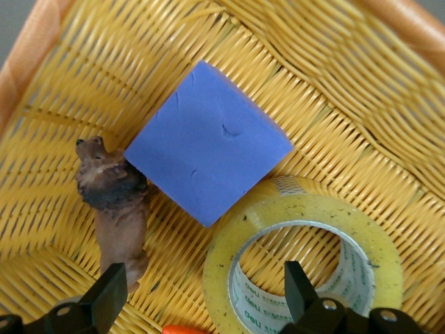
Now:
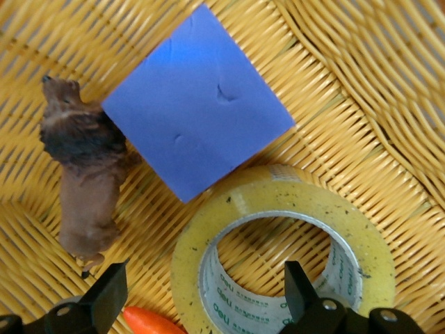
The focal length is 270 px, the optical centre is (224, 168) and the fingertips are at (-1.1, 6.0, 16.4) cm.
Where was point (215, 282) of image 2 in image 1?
[242, 291]
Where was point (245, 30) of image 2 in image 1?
[235, 62]
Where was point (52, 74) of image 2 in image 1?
[71, 129]
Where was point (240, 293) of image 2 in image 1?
[266, 298]
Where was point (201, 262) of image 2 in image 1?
[229, 276]
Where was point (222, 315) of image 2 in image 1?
[253, 320]
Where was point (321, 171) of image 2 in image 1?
[321, 176]
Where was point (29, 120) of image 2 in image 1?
[54, 171]
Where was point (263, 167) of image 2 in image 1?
[269, 180]
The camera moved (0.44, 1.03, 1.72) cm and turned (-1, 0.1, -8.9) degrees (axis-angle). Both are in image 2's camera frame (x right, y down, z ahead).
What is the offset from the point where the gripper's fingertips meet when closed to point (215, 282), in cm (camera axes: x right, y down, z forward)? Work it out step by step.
Same point in image 1: (242, 291)
Lens distortion: small
Corrected for the turn = (242, 291) rotated by (1, -0.1, 8.9) degrees = (223, 287)
Shift in x = 223 − 215 = 8 px, too small to triangulate
Depth by eye ≈ 15.8 cm
Right of the camera = (x − centre x) × depth ÷ focal length = (215 − 224) × 15.8 ÷ 270 = -0.5 cm
Down from the camera = (y − centre y) × depth ÷ focal length = (282 − 168) × 15.8 ÷ 270 = 6.7 cm
From the fingertips = (right, down, depth) − fingertips = (-0.5, 6.7, 15.8) − (-1.1, 6.0, 16.4) = (0.6, 0.7, -0.6) cm
Is that point where the fingertips would close? yes
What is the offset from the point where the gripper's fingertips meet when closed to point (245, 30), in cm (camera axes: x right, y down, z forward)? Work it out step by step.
Same point in image 1: (235, 62)
Lens distortion: small
Corrected for the turn = (235, 62) rotated by (1, -0.1, 8.9) degrees = (251, 60)
Shift in y = 60 − 30 = 30 px
Pixels from centre = 60 − 168 = -108 px
Depth = (focal length × move down − pixels from centre × move ahead) ÷ shift = (270 × 1.03 − (-108) × 1.72) ÷ 30 = (278.1 − (-185.76)) ÷ 30 = 463.86 ÷ 30 = 15.5 cm
Right of the camera = (x − centre x) × depth ÷ focal length = (245 − 224) × 15.5 ÷ 270 = 1.2 cm
Down from the camera = (y − centre y) × depth ÷ focal length = (30 − 168) × 15.5 ÷ 270 = -7.9 cm
From the fingertips = (right, down, depth) − fingertips = (1.2, -7.9, 15.5) − (-1.1, 6.0, 16.4) = (2.3, -13.9, -0.9) cm
Is that point where the fingertips would close? no
